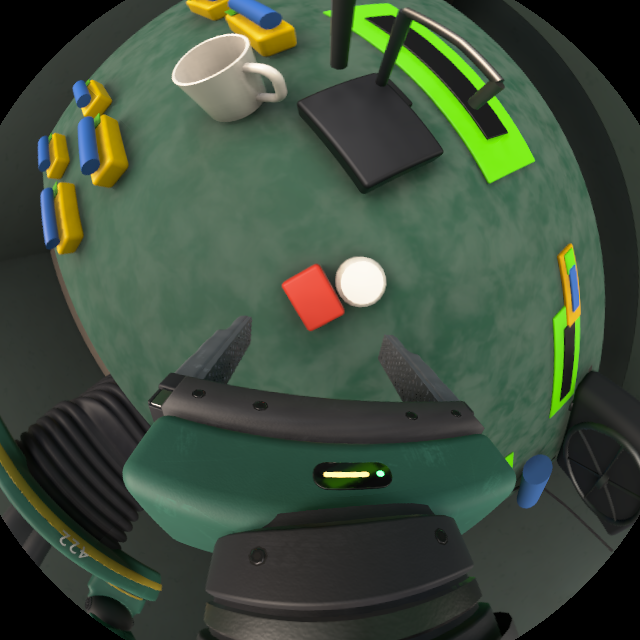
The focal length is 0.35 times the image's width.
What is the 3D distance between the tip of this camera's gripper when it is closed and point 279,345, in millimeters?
73

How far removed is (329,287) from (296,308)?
36 mm

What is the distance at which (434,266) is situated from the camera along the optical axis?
0.214 metres

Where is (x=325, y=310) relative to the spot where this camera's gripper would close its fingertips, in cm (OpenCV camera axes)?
(0.7, -2.5, 2.3)

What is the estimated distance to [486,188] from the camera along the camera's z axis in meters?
0.183

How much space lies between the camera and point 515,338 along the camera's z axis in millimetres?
235

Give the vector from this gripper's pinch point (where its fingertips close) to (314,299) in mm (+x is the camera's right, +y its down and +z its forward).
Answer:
(-3, -34, 20)

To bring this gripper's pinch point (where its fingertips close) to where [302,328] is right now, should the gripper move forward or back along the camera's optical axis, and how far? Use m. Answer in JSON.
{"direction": "forward", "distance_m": 0.052}

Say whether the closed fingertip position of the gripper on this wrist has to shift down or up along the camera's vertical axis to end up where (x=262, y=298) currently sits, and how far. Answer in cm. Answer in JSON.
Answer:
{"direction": "up", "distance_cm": 3.8}

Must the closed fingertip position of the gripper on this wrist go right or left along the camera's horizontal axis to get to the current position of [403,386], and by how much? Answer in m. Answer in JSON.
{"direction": "right", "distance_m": 0.056}

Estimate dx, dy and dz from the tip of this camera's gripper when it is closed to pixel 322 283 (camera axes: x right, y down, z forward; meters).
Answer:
(0.004, -0.049, 0.016)

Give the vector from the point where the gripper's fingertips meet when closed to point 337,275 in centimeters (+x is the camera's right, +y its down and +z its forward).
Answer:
(1.8, -5.7, 2.0)

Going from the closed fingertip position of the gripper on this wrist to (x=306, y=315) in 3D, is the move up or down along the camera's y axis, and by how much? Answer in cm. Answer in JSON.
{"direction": "up", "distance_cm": 2.0}

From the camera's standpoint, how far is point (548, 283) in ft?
0.689

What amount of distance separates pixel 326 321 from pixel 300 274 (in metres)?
0.050

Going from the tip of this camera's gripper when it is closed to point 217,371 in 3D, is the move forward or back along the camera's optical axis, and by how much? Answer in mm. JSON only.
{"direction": "back", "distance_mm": 80}

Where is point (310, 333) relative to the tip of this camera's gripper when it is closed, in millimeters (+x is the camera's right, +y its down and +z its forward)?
(-8, -2, 53)

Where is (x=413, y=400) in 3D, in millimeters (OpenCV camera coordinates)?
(55, 47, 119)

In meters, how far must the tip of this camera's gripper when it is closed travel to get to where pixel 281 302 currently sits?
0.067

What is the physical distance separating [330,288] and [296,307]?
1.41 inches
